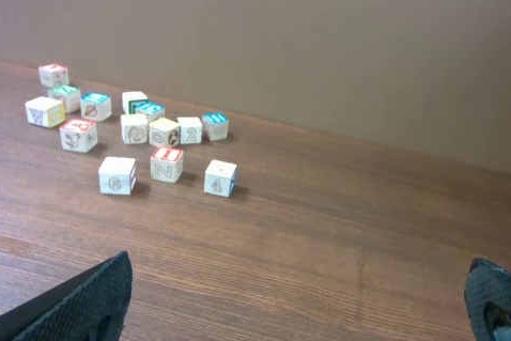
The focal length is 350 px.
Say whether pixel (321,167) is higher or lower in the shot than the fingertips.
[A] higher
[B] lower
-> [A]
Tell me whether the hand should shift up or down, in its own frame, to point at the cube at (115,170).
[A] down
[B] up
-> [A]
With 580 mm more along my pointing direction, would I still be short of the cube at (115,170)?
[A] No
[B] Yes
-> [A]
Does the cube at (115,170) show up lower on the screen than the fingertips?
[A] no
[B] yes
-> [A]
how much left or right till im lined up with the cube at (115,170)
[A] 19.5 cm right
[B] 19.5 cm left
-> [B]
